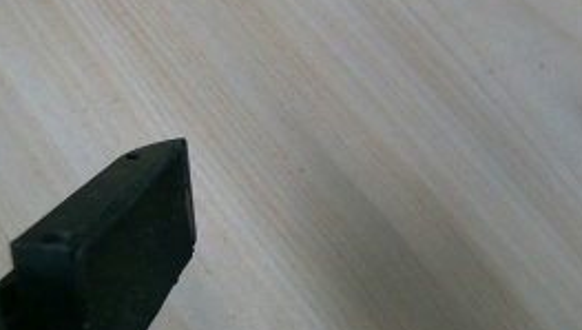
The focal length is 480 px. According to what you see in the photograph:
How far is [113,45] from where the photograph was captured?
16.4 cm

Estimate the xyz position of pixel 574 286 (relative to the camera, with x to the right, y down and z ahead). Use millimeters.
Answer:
(82, 36, 132)

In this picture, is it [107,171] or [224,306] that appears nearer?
[107,171]

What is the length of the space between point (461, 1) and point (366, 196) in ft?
0.229

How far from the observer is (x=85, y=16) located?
16.7cm

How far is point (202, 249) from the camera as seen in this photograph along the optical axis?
15.2 cm

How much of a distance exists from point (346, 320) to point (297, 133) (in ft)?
0.187

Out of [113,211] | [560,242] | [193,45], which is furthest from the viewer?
[193,45]

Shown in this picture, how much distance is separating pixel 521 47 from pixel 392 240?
7.2 centimetres

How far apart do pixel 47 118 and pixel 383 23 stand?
4.43 inches

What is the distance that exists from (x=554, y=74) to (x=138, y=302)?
5.12 inches

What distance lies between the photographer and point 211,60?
0.158 meters

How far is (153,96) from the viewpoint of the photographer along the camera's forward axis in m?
0.160

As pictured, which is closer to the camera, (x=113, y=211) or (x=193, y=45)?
(x=113, y=211)

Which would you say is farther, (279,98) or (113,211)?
(279,98)

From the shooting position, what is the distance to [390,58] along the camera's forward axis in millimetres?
148

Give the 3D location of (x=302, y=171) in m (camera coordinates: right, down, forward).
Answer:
(0.004, 0.002, 0.149)

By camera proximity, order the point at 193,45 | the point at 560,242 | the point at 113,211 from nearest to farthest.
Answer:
1. the point at 113,211
2. the point at 560,242
3. the point at 193,45

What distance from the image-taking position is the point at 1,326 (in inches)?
2.38

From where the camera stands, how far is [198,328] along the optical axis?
0.491 ft

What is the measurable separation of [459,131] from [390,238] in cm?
3.8

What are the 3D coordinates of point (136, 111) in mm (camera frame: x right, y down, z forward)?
(-49, -17, 160)

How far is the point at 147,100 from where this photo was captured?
0.526 ft
